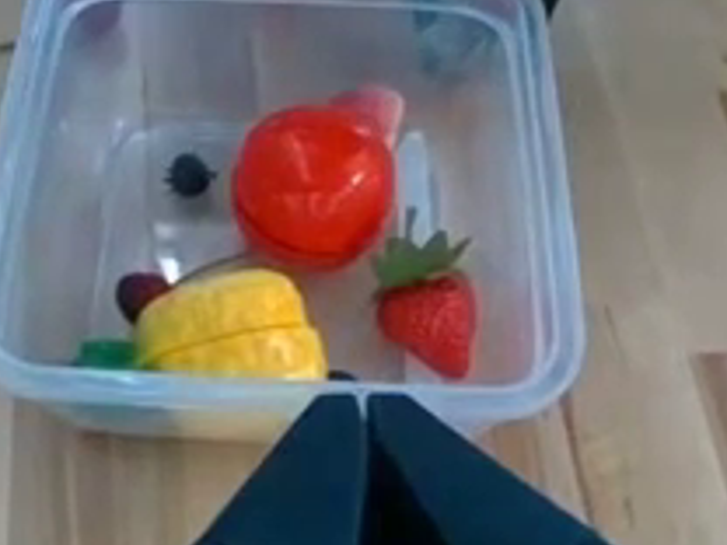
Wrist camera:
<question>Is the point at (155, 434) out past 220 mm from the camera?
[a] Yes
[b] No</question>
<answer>a</answer>
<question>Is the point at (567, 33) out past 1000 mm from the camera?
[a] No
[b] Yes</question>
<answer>a</answer>
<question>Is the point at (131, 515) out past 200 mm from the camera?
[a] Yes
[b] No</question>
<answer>a</answer>
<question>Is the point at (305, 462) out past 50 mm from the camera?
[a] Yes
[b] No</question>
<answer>a</answer>
